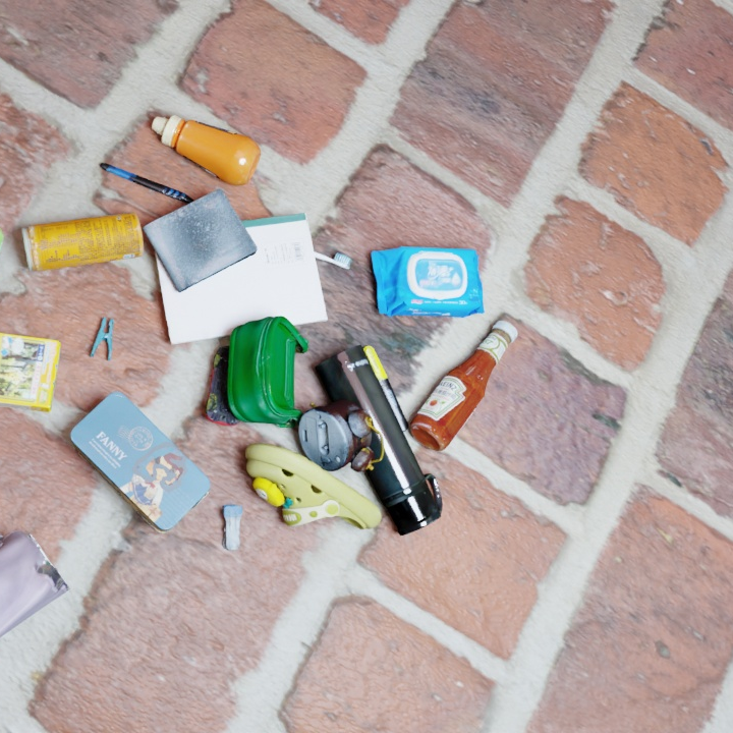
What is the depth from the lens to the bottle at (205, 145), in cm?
124.8
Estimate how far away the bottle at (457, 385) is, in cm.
124.6
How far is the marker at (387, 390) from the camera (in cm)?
124.4
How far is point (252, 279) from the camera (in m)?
1.209
